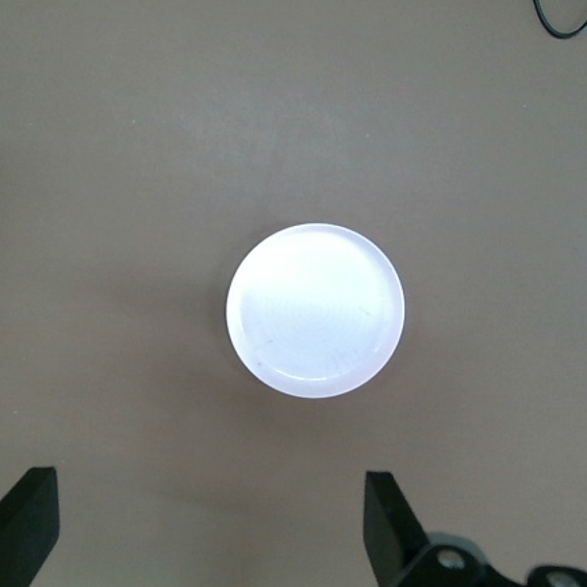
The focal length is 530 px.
Distance from the end of the fingers to the white plate at column 315, row 310, please. Give it in metres. 0.405 m
